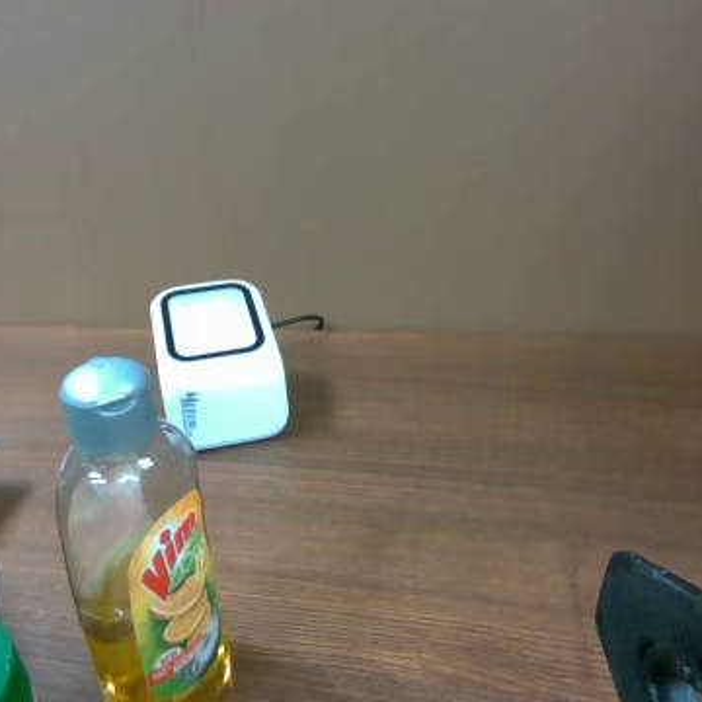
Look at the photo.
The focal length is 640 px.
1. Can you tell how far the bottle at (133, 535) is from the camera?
The bottle at (133, 535) appears at a camera distance of 231 millimeters.
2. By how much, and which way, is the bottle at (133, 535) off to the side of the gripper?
To line the gripper up with the bottle at (133, 535), it needs to move 59 millimeters left.
